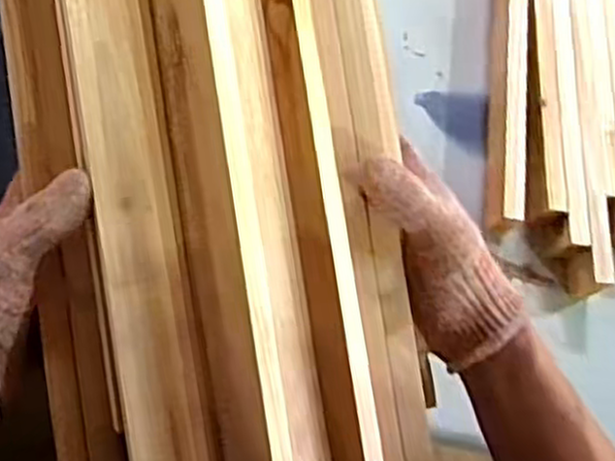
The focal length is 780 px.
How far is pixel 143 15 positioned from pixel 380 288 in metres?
0.21

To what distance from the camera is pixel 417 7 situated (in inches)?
28.80

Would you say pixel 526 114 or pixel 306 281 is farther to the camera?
pixel 526 114

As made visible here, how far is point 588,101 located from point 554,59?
0.150 feet

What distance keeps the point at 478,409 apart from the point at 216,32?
28.4 cm

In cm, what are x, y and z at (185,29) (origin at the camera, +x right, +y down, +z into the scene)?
(-6.4, -10.5, 39.6)

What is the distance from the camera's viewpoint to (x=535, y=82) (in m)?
0.69

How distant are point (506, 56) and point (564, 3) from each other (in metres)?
0.08

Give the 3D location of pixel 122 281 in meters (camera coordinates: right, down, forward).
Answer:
(-0.096, 0.026, 0.394)

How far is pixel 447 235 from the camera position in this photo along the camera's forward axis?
0.45 metres

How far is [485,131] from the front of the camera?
707 millimetres

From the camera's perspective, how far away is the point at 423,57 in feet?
2.34

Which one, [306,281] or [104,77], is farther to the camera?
[306,281]

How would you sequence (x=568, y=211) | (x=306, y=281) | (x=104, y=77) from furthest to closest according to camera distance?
(x=568, y=211) → (x=306, y=281) → (x=104, y=77)

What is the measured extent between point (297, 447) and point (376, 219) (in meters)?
0.13

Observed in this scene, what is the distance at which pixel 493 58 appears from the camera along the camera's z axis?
2.349 ft

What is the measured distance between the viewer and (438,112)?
0.70 meters

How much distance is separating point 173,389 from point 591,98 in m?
0.47

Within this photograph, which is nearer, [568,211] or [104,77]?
[104,77]

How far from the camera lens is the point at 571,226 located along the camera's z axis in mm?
656

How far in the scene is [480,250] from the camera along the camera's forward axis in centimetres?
47.4

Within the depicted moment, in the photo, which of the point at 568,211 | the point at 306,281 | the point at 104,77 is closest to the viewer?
the point at 104,77

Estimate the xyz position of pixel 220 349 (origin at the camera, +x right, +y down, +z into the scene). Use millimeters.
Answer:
(-47, 62, 409)
